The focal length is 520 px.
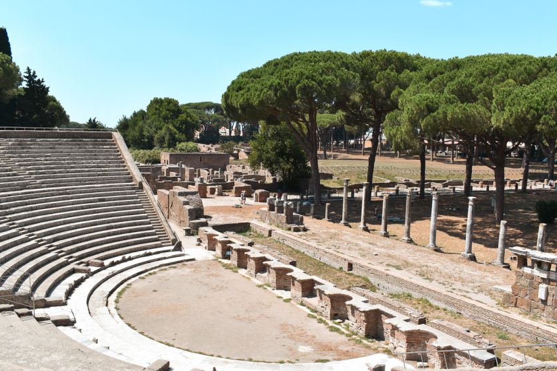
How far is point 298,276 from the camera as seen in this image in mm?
17068

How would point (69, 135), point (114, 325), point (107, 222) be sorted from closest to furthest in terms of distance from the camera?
point (114, 325)
point (107, 222)
point (69, 135)

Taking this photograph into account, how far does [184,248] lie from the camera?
23.1 metres

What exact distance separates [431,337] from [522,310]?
14.3 feet

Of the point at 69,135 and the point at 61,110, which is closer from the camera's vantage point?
the point at 69,135

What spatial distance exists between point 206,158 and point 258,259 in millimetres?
36498

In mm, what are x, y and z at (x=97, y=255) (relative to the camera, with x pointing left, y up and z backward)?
(6839, -2642, -19617)

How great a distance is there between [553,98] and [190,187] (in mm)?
26612

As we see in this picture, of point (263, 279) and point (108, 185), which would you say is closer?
point (263, 279)

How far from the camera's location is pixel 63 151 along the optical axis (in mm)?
26283

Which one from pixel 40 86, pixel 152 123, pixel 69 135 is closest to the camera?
pixel 69 135

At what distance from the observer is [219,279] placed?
1903 cm

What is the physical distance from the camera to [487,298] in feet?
54.1

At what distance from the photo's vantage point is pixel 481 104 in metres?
24.9

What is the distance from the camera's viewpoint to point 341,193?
1622 inches

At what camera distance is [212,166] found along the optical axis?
55.1m

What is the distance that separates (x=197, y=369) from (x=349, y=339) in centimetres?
475

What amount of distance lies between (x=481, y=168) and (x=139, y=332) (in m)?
58.6

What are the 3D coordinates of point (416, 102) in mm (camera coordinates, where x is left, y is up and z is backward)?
(-6759, 4058, -25529)

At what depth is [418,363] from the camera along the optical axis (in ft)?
40.8

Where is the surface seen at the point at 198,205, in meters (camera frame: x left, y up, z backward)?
(4.28, -1.06, -27.69)

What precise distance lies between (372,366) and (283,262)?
28.5 feet

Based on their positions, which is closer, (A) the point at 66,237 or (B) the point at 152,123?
(A) the point at 66,237
